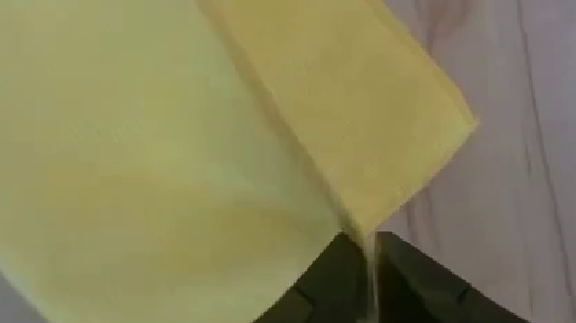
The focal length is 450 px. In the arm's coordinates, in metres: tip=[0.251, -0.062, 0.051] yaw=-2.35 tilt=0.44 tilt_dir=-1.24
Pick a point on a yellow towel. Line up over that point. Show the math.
Yellow towel: at (169, 106)
Where the gripper would land: (313, 225)
Offset right in the image ≈ -0.054 m
Offset up in the image ≈ 0.043 m
Image right, in the arm's axes = (cos(yaw), sin(yaw)) = (cos(-2.35), sin(-2.35)) = (-0.703, -0.711)
Image up, in the arm's axes = (-sin(yaw), cos(yaw)) = (0.711, -0.703)
Move = offset right × image right + offset up × image up = -0.054 × (-0.703, -0.711) + 0.043 × (0.711, -0.703) = (0.069, 0.008) m
Goal = tip + move = (0.251, -0.062) + (0.069, 0.008) = (0.320, -0.054) m
Length of the move = √(0.069² + 0.008²) = 0.069 m
Lined up before the move (within 0.02 m)? 0.069 ≥ 0.02, so no
